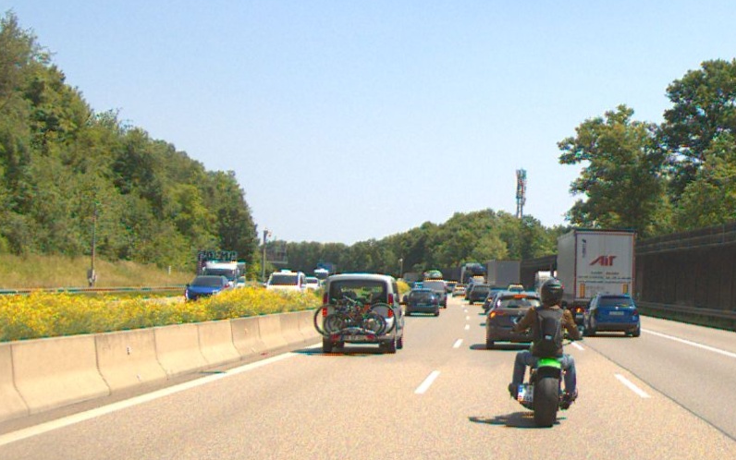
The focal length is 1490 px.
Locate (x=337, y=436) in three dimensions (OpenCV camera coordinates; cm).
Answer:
(-30, 204, 1557)

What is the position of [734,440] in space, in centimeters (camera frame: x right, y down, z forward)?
(384, 211, 1534)

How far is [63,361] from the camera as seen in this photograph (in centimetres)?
1991

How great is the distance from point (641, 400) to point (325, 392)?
4786 mm

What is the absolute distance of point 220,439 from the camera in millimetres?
15386

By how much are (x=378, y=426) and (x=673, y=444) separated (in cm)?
353

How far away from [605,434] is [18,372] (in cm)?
701

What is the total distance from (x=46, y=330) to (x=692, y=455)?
9403mm

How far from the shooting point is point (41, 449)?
14.4 m

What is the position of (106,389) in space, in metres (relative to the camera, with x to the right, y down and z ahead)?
(-3.57, 2.10, 21.21)

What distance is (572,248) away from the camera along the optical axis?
62017 mm

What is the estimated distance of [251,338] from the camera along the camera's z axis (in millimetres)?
34052

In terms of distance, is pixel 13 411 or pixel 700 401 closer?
pixel 13 411

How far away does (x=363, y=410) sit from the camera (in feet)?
61.7

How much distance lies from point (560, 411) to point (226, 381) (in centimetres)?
936

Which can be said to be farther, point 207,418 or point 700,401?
point 700,401

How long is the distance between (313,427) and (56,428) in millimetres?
2731

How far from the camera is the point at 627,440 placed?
15.2 metres

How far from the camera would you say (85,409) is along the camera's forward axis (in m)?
18.7

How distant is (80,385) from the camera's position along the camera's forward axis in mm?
20387
